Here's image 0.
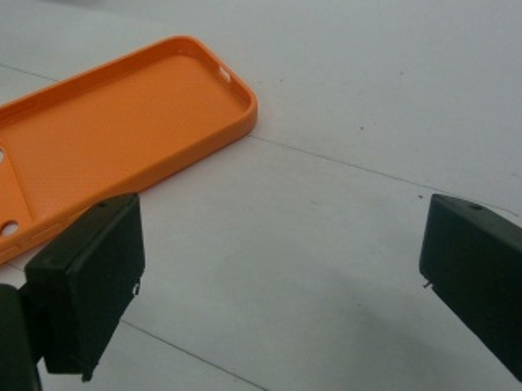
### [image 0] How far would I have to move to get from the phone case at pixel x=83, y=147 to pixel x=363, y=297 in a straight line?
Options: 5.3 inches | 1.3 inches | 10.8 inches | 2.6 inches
5.3 inches

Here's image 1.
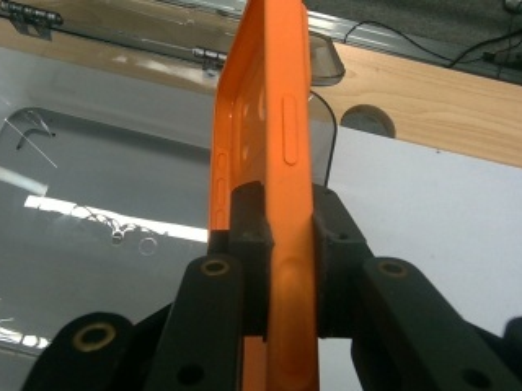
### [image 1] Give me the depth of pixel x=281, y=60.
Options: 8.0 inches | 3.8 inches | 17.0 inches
3.8 inches

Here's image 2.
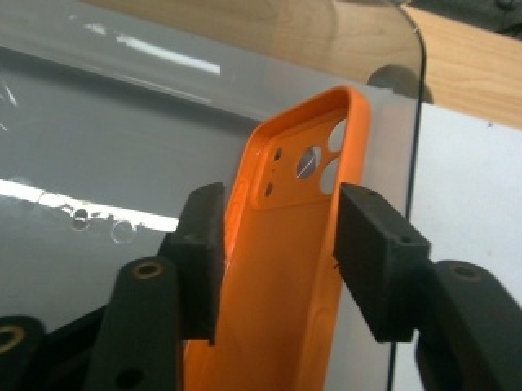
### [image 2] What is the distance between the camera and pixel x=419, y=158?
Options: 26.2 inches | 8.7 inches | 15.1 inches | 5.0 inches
8.7 inches

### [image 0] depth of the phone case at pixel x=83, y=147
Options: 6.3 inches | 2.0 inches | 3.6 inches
6.3 inches

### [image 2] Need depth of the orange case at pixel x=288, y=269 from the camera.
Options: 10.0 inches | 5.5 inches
5.5 inches

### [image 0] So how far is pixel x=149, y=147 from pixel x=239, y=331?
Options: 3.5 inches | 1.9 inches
3.5 inches

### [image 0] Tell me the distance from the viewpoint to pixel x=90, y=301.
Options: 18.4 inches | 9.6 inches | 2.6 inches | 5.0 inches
2.6 inches

